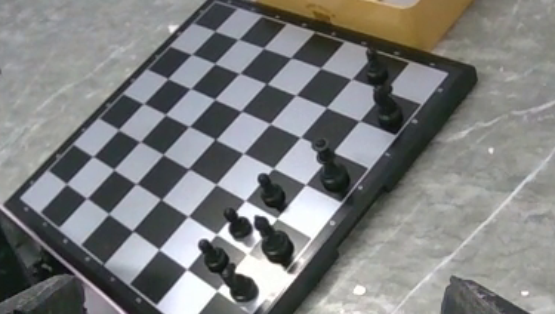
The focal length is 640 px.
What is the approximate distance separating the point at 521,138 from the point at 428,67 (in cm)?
8.8

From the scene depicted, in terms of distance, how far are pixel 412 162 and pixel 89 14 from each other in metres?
0.442

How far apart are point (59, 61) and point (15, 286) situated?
344 millimetres

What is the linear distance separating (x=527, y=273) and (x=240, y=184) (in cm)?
20.4

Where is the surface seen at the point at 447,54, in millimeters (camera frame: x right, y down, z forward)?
(131, -78, 500)

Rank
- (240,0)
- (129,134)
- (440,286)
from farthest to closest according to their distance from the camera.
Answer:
1. (240,0)
2. (129,134)
3. (440,286)

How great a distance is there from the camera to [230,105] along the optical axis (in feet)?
1.711

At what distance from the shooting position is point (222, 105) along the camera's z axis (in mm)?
525

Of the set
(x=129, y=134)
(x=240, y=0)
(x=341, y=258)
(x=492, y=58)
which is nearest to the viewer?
(x=341, y=258)

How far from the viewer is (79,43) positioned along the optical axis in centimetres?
69.3

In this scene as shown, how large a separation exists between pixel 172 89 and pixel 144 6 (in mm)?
174

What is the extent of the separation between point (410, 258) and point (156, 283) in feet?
0.565

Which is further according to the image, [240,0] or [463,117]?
[240,0]

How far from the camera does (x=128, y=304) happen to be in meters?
0.433

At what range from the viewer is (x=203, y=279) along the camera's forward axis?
0.423 m

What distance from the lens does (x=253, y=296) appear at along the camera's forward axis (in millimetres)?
401

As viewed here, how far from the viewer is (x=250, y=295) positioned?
0.400 m

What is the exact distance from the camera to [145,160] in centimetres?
51.7

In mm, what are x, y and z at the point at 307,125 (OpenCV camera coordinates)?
(22, -23, 480)

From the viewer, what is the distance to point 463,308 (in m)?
0.129

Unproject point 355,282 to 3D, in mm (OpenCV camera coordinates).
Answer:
(50, 80, 402)

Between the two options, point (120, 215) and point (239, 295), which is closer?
point (239, 295)

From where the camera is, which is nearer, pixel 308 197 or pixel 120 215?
pixel 308 197
